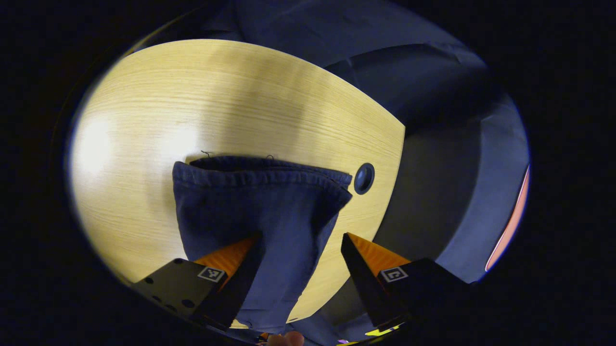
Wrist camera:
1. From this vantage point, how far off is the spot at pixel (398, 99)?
About 13.4 inches from the camera.
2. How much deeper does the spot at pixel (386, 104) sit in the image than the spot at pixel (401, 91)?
About 2.7 inches further away.
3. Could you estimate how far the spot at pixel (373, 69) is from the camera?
It's roughly 12.5 inches from the lens.
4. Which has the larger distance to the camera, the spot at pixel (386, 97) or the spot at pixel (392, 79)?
The spot at pixel (386, 97), by depth.
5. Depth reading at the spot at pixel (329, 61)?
Looks like 14.0 inches.
